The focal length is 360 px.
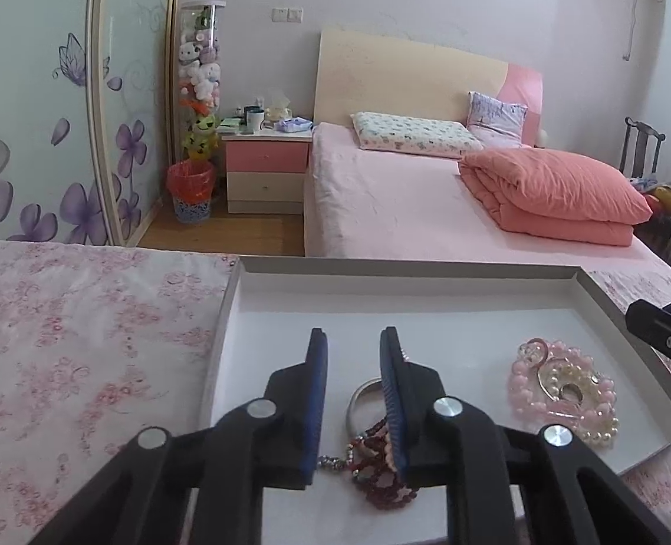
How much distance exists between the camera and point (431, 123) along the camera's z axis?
5.981 ft

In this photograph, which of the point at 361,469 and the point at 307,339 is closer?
the point at 361,469

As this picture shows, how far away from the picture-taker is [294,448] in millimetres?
68

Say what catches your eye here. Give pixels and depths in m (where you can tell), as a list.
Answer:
- silver bangle [361, 397]
- red bin [190, 191]: 1.710 m
- pink bed [444, 215]: 1.156 m
- nightstand [267, 168]: 1.797 m
- dark red bead bracelet [382, 480]
- shallow white tray [473, 288]: 0.297 m

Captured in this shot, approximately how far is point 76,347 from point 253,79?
2012mm

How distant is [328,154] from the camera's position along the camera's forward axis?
5.074 feet

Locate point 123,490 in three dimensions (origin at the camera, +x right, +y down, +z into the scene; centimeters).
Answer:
(-4.0, 4.1, 5.0)

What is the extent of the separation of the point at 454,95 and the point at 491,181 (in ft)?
3.25

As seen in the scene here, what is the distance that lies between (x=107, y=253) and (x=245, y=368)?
20.5cm

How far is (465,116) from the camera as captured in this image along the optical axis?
6.459 feet

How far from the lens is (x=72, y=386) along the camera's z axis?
184 millimetres

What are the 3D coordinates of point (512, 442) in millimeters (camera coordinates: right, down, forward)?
(39, 39, 68)

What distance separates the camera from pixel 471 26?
67.45 inches

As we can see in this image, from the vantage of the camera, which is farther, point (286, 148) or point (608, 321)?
point (286, 148)

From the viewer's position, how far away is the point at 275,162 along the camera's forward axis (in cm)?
178.2

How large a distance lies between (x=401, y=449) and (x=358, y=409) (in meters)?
0.14

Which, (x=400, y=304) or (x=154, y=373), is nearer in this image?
(x=154, y=373)

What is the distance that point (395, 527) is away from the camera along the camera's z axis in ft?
0.47
